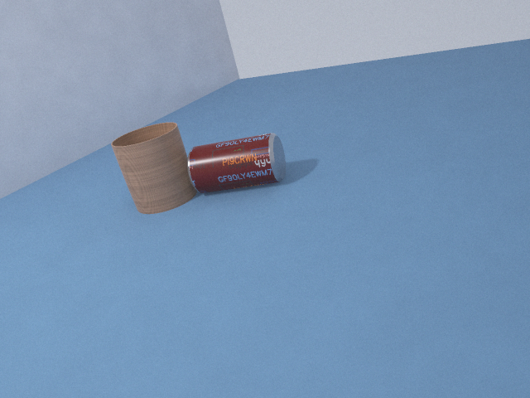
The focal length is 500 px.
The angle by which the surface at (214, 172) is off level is 84 degrees.
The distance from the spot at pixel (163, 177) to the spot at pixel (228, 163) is 9 cm.
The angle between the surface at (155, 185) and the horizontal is 89 degrees.
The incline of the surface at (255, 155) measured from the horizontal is 59 degrees.
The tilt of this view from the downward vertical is 67 degrees.
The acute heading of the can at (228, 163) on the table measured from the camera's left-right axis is 12 degrees.
